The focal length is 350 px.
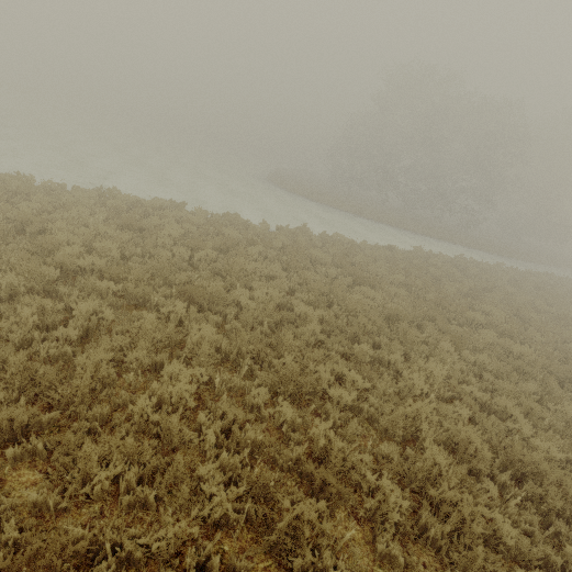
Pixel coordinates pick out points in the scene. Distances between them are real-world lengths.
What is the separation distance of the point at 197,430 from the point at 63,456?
164 cm

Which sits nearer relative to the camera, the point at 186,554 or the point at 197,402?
the point at 186,554

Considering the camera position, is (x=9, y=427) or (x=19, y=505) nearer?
(x=19, y=505)

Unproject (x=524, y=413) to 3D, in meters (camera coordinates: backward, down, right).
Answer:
(-7.79, 2.72, 5.11)

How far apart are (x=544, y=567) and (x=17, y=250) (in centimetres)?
1069

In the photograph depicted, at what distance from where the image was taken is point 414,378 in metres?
7.13

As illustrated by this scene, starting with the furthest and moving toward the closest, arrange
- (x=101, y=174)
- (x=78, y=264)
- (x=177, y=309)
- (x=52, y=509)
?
(x=101, y=174), (x=78, y=264), (x=177, y=309), (x=52, y=509)

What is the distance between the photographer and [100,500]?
12.6 feet

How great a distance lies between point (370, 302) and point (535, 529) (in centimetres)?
651

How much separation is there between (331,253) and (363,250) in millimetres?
3907

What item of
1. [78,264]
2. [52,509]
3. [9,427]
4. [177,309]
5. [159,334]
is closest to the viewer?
[52,509]

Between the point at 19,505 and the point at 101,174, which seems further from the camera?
the point at 101,174

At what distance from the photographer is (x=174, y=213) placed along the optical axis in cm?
1388

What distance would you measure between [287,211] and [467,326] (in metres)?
16.9

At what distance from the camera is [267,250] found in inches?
508

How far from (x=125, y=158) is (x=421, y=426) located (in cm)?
2829

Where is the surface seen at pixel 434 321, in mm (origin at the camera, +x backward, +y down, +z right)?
(-11128, 1078, 4604)

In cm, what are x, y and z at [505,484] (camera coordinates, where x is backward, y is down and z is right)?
(-576, 314, 347)

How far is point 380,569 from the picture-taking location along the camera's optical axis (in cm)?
411
